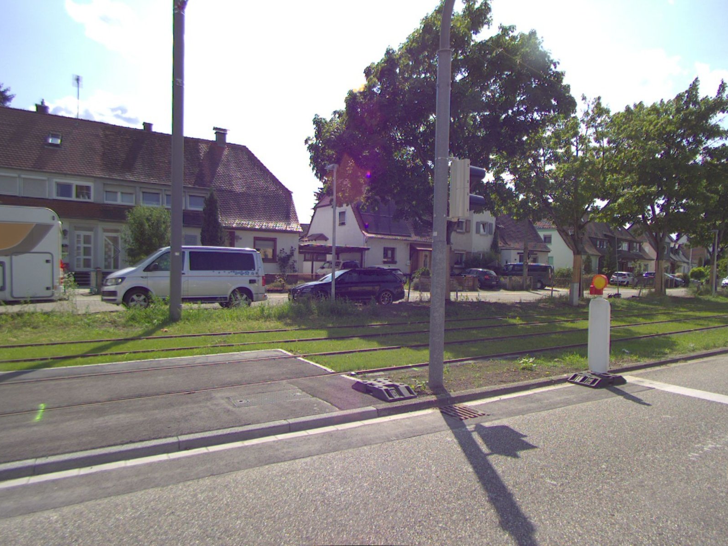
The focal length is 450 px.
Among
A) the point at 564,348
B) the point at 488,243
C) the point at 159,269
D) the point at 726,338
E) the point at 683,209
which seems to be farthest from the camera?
the point at 488,243

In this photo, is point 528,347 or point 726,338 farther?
point 726,338

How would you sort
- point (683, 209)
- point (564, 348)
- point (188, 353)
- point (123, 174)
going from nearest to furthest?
point (188, 353) < point (564, 348) < point (123, 174) < point (683, 209)

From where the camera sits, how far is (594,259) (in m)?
53.5

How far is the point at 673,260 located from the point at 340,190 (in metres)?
70.1

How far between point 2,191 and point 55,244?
1507cm

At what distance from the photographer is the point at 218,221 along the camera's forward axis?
25064 millimetres

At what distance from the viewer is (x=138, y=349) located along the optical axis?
7886 millimetres

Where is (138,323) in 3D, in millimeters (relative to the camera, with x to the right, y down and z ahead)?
(-5336, 1141, 10590)

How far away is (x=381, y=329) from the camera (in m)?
11.3

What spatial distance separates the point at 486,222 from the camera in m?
40.8

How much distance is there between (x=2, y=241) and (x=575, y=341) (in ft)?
45.6

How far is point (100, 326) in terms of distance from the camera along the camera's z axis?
9956 millimetres

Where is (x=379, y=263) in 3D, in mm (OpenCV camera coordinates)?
(1147, -704, 33683)

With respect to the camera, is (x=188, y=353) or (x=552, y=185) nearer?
(x=188, y=353)

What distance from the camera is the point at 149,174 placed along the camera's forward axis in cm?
2705

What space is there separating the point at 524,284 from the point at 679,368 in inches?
1090

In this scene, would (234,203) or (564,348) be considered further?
(234,203)

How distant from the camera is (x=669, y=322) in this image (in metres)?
14.7

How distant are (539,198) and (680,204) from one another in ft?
36.9

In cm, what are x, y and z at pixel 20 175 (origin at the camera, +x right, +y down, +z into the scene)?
(-1741, -475, 2272)

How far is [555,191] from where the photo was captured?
74.9 feet

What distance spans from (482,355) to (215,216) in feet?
62.8
